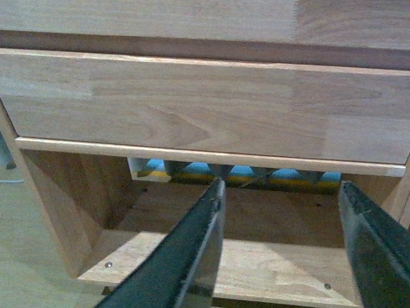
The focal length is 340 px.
(1) How far are the fingers' ends from the drawer fronts near (209,105)?
Solution: Distance from the claw tips to the drawer fronts near (209,105) is estimated at 32.8 centimeters.
